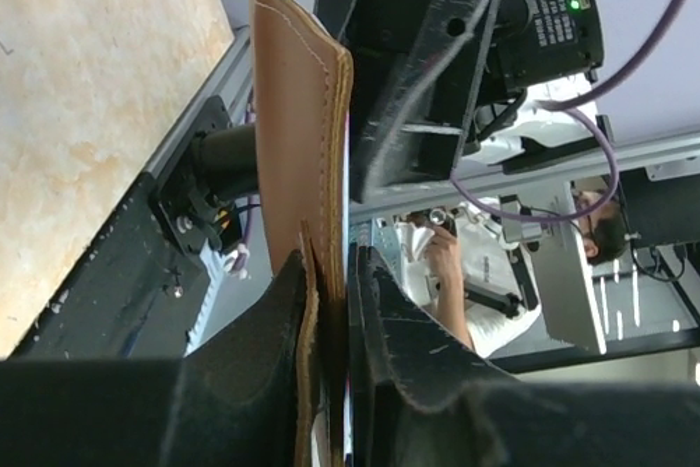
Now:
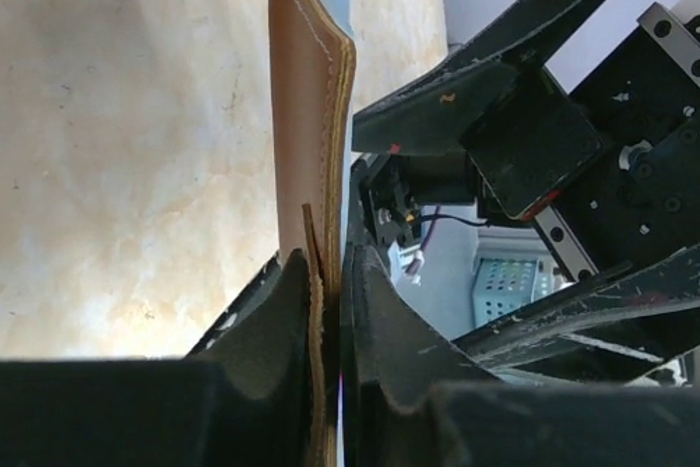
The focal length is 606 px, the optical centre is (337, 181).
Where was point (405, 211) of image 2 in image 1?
[211, 211]
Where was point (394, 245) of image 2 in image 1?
[206, 249]
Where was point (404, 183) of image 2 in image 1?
[201, 185]
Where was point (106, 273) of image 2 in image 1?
out of view
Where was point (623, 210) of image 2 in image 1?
hidden
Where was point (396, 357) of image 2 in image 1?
on the gripper
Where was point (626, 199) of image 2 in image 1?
hidden
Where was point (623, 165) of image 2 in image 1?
hidden
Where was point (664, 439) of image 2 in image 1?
on the gripper
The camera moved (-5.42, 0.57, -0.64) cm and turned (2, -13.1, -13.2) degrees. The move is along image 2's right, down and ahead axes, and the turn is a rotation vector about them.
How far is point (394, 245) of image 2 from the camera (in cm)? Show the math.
Same point in image 1: (206, 249)
Lens distortion: small
Corrected for the turn = (206, 249) rotated by (-2, 13.1, 13.2) degrees = (331, 253)
Disparity in x = 331 - 394 = -63 px
Pixels from centre = 331 - 337 = -6 px
Depth = (focal length * move right - pixels from centre * move ahead) / disparity = (606 * (-5.42) - (-6) * (-0.64)) / (-63) = (-3284.52 - 3.84) / (-63) = -3288.36 / (-63) = 52.2 cm
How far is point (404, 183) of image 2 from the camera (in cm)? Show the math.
Same point in image 1: (201, 185)
Lens distortion: small
Corrected for the turn = (201, 185) rotated by (-2, 13.1, 13.2) degrees = (341, 191)
Disparity in x = 341 - 404 = -63 px
Pixels from centre = 341 - 337 = 4 px
Depth = (focal length * move right - pixels from centre * move ahead) / disparity = (606 * (-5.42) - 4 * (-0.64)) / (-63) = (-3284.52 - (-2.56)) / (-63) = -3281.96 / (-63) = 52.1 cm
